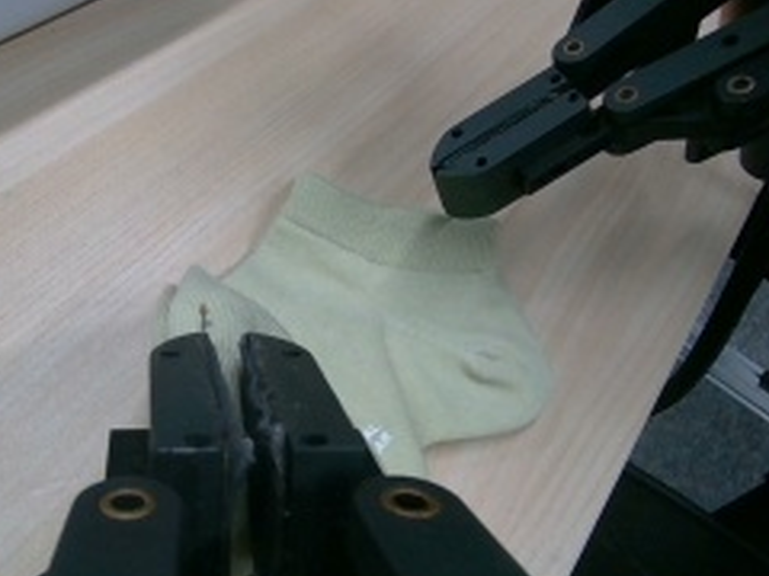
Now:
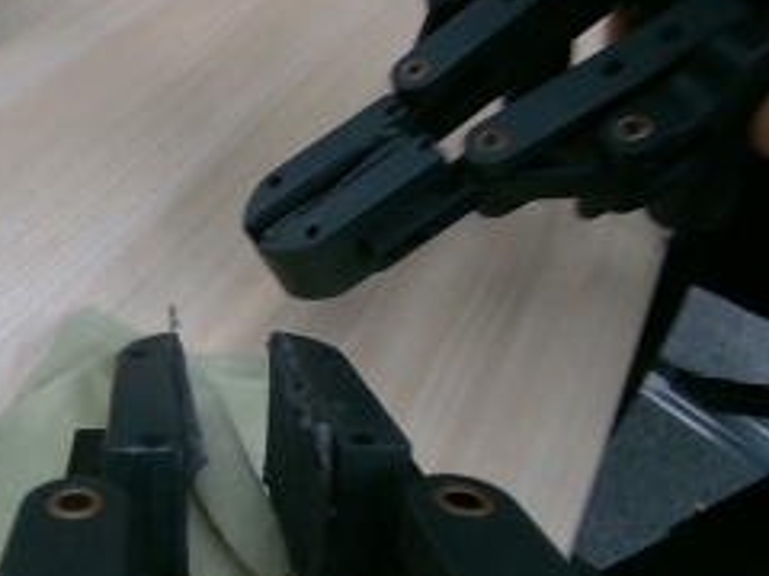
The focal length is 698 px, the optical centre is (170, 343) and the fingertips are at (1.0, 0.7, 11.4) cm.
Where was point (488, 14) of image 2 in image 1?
[636, 2]
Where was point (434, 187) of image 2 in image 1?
[578, 129]
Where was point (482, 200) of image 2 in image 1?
[613, 140]
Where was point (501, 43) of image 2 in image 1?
[644, 25]
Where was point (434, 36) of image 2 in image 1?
[589, 20]
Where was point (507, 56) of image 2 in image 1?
[648, 34]
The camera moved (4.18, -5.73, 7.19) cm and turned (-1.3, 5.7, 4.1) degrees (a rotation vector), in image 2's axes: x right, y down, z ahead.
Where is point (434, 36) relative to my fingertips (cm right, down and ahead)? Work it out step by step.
Match in image 1: (589, 20)
Lens distortion: small
With the camera's turn undone = (589, 20) rotated by (1.3, -5.7, -4.1) degrees = (480, -8)
Parallax in x = 480 − 434 = 46 px
Pixels from centre = 480 − 170 = 310 px
Depth = (focal length × move right − pixels from centre × move ahead) ÷ parallax = (698 × 4.18 − 310 × 7.19) ÷ 46 = (2917.64 − 2228.9) ÷ 46 = 688.74 ÷ 46 = 15.0 cm
Right of the camera = (x − centre x) × depth ÷ focal length = (434 − 170) × 15.0 ÷ 698 = 5.7 cm
Down from the camera = (y − centre y) × depth ÷ focal length = (36 − 343) × 15.0 ÷ 698 = -6.6 cm
From the fingertips = (right, down, depth) − fingertips = (5.7, -6.6, 15.0) − (1.0, 0.7, 11.4) = (4.7, -7.3, 3.6) cm
Would the fingertips close on that exact spot? no
